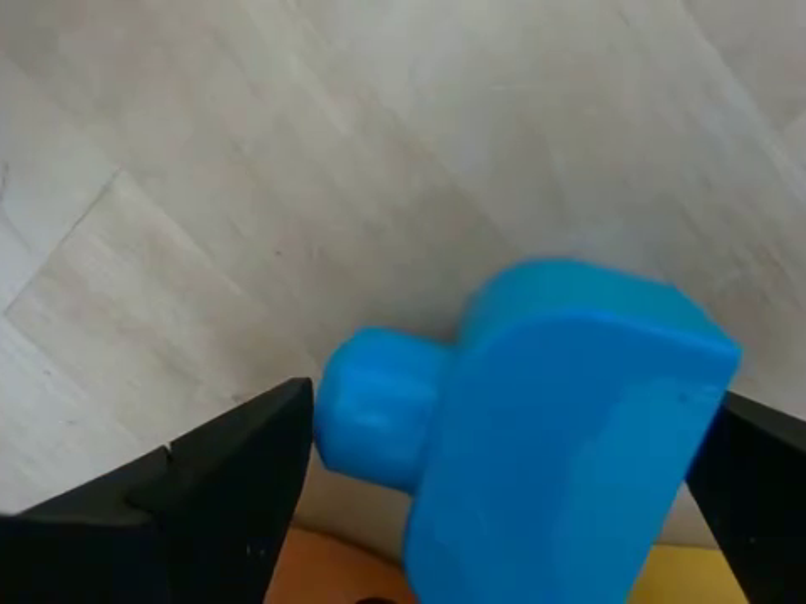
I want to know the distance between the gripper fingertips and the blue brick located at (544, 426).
about 1.3 inches
